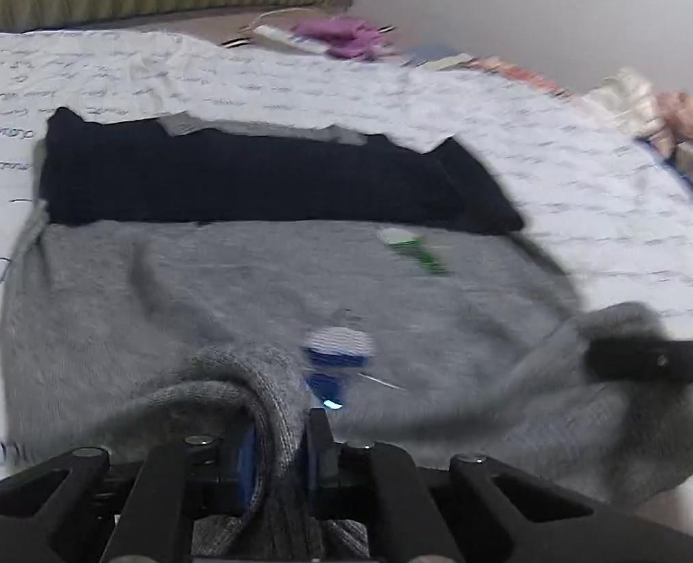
- How much distance separates the camera from point [132, 316]? In centimeters, please. Return JSON.
- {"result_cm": 25.0}
- Could you tell me how far apart point [676, 65] and point [72, 289] really are? In centimeters, please. Return JSON.
- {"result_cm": 247.4}
- Which one's nearer, point [338, 270] or point [676, 65]? Return JSON.
- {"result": "point [338, 270]"}
- Taking point [355, 233] as the closer one, how much farther is point [528, 162]? In centimeters, please. Return JSON.
- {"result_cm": 29.5}
- What's the range from the camera to point [72, 289]? In centimeters, please. Return JSON.
- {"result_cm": 24.9}
- What's the z-distance of point [66, 305] from the camera? In centimeters, please. Return JSON.
- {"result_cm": 23.8}
